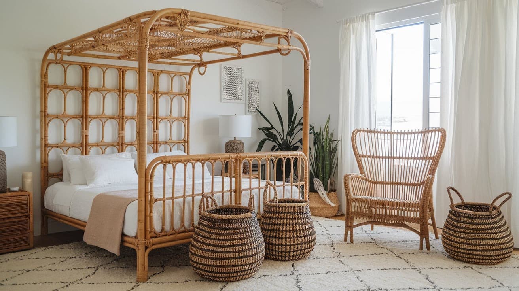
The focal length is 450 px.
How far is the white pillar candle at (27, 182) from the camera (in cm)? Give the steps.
Opposite edges: (29, 171), (29, 192)
Actual size ≈ 18.4 cm
Size in pixels = 192 - 171 = 21 px
Distance from the camera = focal length * actual size / size in pixels = 450 * 18.4 / 21 = 394.3 cm
